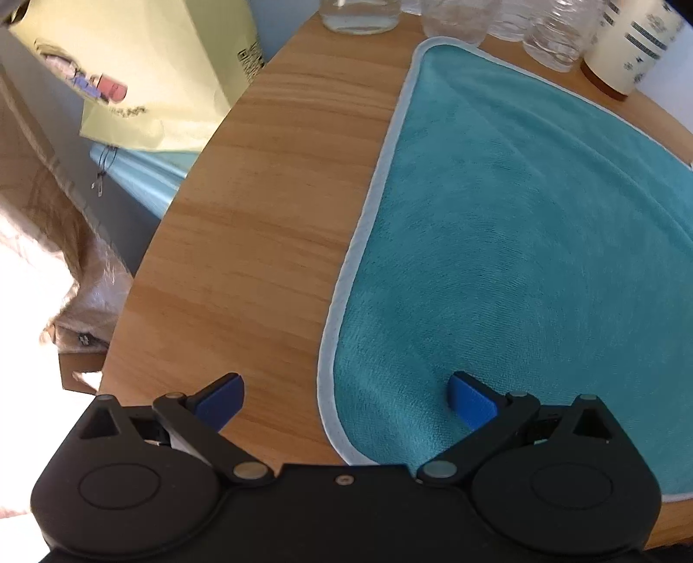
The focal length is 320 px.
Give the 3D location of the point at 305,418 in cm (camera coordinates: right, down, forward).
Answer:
(-2.2, 6.2, 15.3)

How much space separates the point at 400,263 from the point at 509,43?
284 millimetres

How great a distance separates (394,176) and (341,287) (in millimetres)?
75

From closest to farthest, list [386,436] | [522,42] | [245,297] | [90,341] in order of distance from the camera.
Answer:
1. [386,436]
2. [245,297]
3. [522,42]
4. [90,341]

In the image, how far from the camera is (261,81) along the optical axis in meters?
0.218

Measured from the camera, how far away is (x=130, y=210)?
54.9 centimetres

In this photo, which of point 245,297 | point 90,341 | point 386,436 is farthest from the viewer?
point 90,341

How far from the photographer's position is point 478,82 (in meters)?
0.208

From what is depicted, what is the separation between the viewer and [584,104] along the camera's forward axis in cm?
20.2

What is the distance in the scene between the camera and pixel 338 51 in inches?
8.86

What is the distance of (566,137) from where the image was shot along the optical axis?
188 mm

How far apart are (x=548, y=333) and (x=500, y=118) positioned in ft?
0.511

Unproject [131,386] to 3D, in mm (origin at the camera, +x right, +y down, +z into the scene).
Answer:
(-132, 57, 159)

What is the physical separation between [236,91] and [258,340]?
0.231 m

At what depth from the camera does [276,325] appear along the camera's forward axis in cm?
16.6

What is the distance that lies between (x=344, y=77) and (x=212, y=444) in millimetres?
255

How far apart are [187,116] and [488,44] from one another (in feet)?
1.005

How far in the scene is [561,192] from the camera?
177 mm

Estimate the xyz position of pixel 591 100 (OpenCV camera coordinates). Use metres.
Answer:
(0.236, -0.188, 0.206)

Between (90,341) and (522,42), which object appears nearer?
(522,42)

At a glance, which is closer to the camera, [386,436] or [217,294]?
[386,436]

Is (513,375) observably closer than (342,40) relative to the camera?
Yes

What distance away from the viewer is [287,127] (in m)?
0.201
